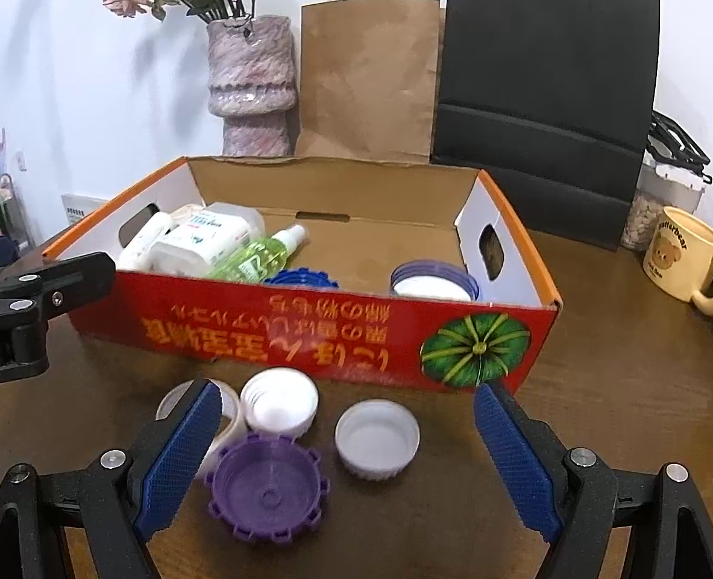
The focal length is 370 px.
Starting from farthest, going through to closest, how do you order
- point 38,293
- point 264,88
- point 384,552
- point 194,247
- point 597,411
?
point 264,88
point 194,247
point 597,411
point 384,552
point 38,293

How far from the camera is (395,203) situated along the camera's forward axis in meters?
0.37

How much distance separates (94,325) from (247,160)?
9.10 inches

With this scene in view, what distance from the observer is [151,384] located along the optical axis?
0.656 ft

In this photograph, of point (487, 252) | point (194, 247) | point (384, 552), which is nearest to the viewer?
point (384, 552)

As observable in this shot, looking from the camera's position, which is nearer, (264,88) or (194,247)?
(194,247)

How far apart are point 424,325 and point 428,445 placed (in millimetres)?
65

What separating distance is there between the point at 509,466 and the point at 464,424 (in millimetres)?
114

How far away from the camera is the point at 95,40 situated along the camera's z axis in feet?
1.86

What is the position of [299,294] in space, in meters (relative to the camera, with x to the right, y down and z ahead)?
(-0.027, 0.003, 0.173)

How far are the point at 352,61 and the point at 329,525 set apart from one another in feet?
1.61

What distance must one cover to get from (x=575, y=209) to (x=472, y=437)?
0.32 meters

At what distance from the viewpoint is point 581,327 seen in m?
0.26

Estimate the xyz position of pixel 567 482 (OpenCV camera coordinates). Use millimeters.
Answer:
(47, 43, 65)

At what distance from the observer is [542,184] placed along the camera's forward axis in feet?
1.22

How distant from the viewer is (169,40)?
1.743ft

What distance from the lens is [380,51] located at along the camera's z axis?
0.40 meters

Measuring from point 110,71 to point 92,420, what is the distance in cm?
83.5

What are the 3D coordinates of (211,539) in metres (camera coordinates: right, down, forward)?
(-0.065, 0.114, 0.130)

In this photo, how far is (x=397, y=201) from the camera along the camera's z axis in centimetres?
37.3

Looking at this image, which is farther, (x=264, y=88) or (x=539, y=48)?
(x=264, y=88)

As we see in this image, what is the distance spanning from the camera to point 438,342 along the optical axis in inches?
7.19

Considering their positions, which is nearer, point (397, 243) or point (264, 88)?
point (397, 243)
